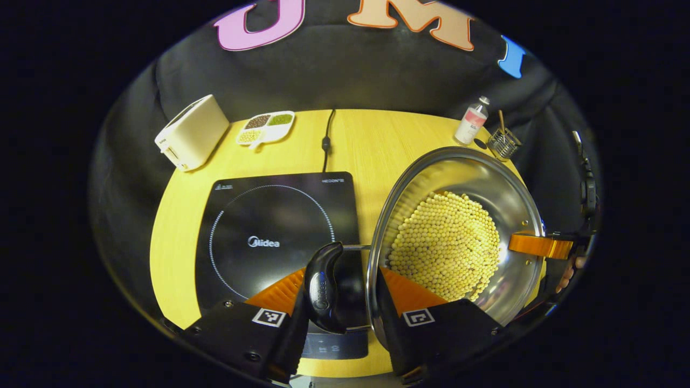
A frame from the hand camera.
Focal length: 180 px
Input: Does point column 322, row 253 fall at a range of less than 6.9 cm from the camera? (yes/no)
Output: no
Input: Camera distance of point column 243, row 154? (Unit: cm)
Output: about 35.1 cm
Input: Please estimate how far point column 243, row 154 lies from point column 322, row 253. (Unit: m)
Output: about 0.361 m
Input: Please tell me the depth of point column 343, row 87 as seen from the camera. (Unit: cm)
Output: about 39.1 cm
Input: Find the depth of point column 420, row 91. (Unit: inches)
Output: about 15.3 in
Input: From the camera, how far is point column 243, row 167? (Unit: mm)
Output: about 330 mm
